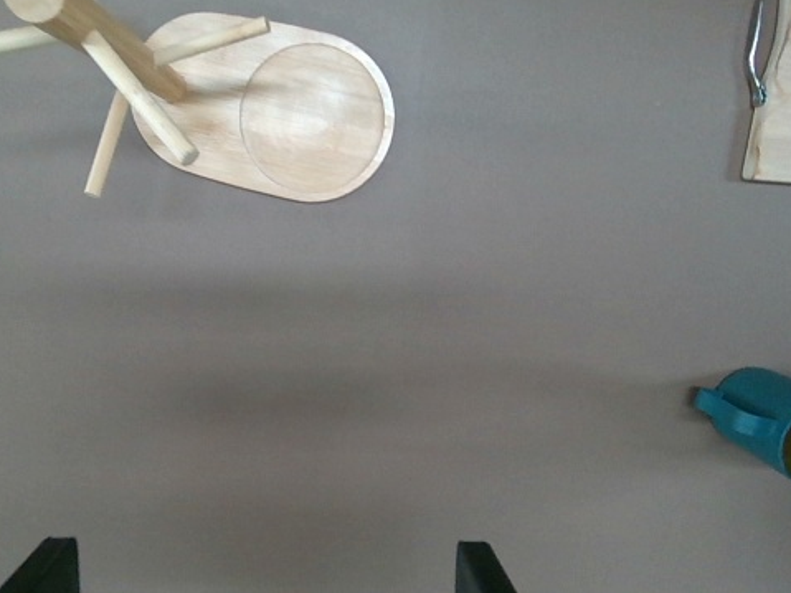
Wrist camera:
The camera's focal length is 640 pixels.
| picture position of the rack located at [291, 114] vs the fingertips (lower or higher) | higher |
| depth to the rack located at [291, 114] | 53 centimetres |
